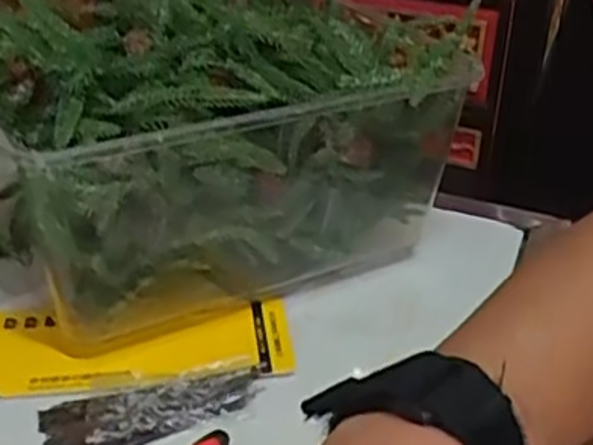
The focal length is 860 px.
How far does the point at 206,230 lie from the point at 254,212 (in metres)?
0.03

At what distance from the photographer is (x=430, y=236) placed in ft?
2.09

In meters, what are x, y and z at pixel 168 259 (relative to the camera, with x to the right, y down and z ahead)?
(-0.074, 0.021, 0.498)

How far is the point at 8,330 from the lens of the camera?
0.52 metres

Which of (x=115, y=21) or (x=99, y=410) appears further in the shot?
(x=115, y=21)

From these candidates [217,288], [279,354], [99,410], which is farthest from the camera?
[217,288]

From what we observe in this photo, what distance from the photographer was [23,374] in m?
0.49

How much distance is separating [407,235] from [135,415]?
0.811 feet

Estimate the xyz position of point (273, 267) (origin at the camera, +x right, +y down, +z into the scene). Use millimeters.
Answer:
(-15, 28, 545)

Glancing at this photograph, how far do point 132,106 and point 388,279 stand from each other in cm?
21.7

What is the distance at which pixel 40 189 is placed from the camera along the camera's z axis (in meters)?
0.45

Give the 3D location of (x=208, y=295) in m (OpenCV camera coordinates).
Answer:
(-0.057, 0.048, 0.560)

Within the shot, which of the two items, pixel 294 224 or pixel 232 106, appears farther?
pixel 294 224

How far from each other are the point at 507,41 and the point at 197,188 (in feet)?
2.24

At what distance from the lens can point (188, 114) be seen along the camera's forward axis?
1.586ft

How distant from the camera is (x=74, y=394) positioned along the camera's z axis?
1.553 ft

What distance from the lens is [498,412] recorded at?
0.23 metres

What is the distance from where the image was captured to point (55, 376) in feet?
1.60

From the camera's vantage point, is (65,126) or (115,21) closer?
(65,126)

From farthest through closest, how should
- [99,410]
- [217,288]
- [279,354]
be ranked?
[217,288], [279,354], [99,410]

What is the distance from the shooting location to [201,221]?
50.0 centimetres

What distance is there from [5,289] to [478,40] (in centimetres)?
70.8

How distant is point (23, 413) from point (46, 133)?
0.16 m
